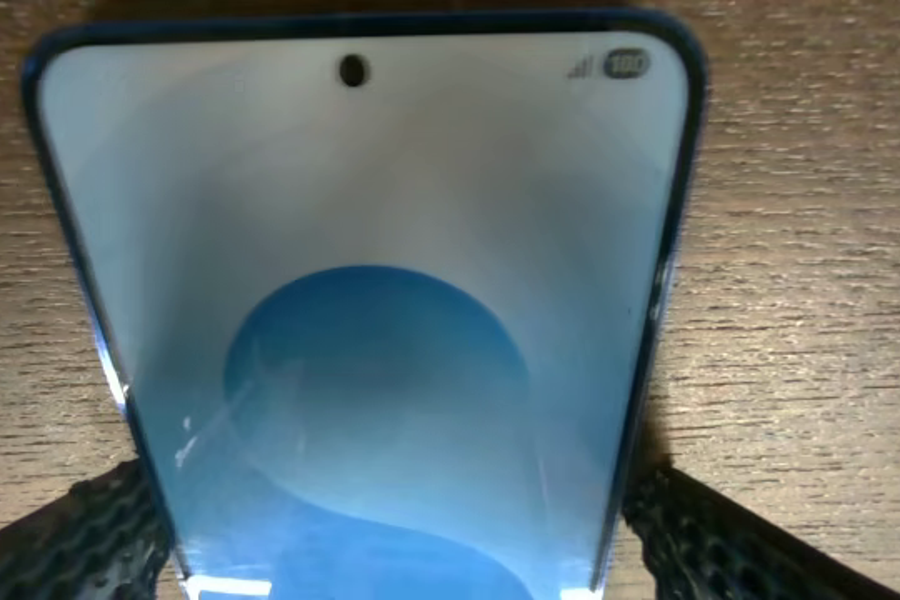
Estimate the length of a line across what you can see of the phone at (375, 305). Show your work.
True span ~ 8.0 cm
Edge pixels: (90, 305), (662, 305)
Span in the image = 662 - 90 = 572 px
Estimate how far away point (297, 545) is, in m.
0.092
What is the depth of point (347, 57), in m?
0.060
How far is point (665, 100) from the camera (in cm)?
6.3
